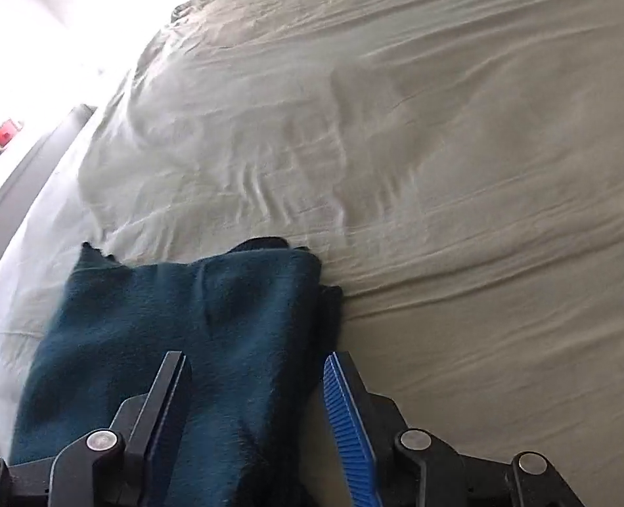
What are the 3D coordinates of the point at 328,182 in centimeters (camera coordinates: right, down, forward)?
(1.5, -6.2, 35.6)

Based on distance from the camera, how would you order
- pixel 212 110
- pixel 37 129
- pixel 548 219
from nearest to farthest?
pixel 548 219 < pixel 212 110 < pixel 37 129

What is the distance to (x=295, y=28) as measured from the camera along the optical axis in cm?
73.3

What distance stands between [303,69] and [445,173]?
34.0 cm

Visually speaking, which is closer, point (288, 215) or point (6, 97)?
point (288, 215)

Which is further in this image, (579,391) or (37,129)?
(37,129)

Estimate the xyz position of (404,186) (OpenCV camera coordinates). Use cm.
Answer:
(7.5, -5.4, 31.8)

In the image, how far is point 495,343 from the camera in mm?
211

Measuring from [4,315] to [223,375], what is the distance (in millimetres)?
432

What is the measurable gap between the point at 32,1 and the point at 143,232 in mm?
2157

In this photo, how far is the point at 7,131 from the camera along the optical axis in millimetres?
1795

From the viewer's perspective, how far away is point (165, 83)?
2.665ft

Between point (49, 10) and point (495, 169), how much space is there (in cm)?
244.2

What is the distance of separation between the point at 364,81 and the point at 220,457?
16.92 inches

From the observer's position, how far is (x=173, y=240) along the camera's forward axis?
0.387 meters

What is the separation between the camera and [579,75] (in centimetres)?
32.5

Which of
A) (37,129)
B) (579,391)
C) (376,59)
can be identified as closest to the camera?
(579,391)

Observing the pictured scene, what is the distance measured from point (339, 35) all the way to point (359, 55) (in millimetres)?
124

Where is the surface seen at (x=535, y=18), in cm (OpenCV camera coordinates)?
(31.8, -31.5, 42.5)

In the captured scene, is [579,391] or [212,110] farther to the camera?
[212,110]

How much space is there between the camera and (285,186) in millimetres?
377

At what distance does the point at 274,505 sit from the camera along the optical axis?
0.571ft

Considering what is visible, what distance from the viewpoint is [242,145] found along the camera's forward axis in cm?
46.2
